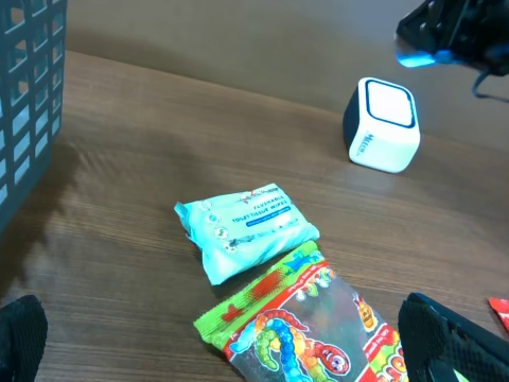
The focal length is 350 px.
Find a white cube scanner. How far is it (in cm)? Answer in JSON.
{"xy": [383, 126], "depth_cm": 46.5}
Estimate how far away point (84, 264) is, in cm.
27.4
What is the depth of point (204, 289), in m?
0.282
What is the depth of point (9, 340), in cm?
7.7
